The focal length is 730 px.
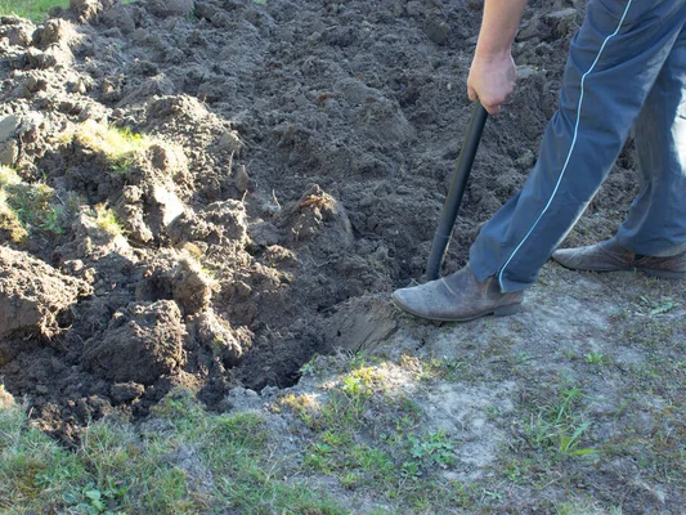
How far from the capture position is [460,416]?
8.87 ft

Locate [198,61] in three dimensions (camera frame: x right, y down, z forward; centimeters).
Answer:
(-108, -148, 548)

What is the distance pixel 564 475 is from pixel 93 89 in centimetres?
390

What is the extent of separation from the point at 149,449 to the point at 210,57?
3.88 meters

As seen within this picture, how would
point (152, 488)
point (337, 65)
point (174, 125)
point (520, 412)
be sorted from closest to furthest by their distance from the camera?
point (152, 488)
point (520, 412)
point (174, 125)
point (337, 65)

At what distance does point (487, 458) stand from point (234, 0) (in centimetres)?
513

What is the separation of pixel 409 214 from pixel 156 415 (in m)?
1.85

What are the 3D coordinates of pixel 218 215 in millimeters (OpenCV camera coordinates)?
(-640, -215, 3739)

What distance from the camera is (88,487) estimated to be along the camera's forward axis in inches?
91.4

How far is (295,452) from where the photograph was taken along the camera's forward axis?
2.52m

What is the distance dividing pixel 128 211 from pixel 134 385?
1.13m

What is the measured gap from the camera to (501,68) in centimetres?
289

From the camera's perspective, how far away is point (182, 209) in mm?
3821

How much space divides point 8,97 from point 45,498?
3.24 meters

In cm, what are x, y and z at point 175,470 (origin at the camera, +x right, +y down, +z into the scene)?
(-54, 69, 236)

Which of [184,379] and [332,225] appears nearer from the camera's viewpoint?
[184,379]

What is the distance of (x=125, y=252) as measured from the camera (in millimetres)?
3432

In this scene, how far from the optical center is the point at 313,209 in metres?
3.80

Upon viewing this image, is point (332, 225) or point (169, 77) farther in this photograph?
point (169, 77)

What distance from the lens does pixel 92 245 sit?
133 inches

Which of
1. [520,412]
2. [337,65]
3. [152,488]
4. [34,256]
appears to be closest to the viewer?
[152,488]

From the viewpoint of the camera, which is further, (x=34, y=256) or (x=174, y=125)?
(x=174, y=125)

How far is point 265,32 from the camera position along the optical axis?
6.10 metres
